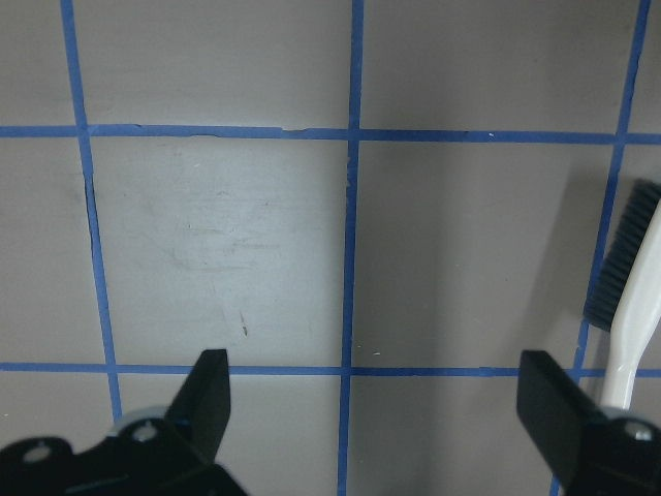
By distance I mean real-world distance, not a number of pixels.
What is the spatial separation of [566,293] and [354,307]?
0.209 metres

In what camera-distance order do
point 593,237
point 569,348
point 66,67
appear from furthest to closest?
1. point 569,348
2. point 593,237
3. point 66,67

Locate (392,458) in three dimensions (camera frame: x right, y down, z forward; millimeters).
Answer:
(59, 230, 525)

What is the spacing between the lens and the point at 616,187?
17.54 inches

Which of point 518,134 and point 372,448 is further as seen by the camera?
point 372,448

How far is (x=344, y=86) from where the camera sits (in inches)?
16.44

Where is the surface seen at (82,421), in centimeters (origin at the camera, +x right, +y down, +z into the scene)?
(-27.0, 18.3, 50.7)

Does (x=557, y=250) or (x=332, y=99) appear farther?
(x=557, y=250)

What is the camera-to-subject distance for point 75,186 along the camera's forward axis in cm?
43.8

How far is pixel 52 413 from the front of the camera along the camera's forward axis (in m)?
0.504

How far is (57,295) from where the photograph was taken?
467mm

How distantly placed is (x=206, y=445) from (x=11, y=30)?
1.441 ft

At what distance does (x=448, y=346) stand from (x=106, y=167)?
0.367 meters

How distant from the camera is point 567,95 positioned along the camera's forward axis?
0.422 meters

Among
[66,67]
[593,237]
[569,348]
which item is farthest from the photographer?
[569,348]

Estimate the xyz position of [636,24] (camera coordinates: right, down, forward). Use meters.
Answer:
(0.252, -0.188, 0.406)

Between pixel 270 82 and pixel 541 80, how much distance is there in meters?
0.235

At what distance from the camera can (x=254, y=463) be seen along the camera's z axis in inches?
20.63

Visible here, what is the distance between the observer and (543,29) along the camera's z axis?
0.407m

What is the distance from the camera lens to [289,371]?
49.4cm

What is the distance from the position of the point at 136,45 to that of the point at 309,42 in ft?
0.477

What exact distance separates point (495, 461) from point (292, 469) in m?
0.222

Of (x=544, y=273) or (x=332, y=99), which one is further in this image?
(x=544, y=273)
